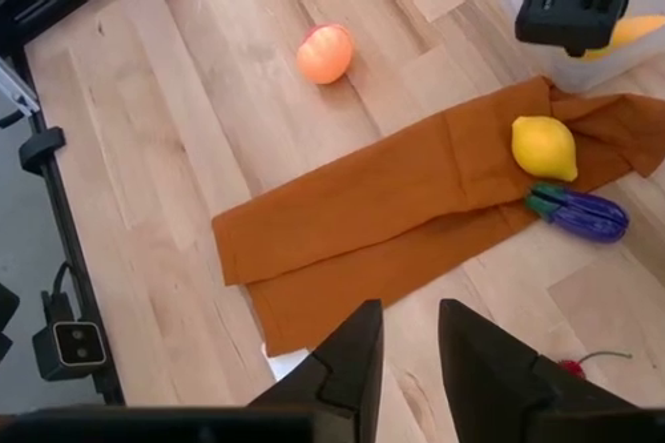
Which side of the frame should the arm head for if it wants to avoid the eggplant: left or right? left
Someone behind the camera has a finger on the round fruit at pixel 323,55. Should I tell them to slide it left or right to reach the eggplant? right
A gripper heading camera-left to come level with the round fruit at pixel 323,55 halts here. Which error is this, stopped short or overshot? stopped short
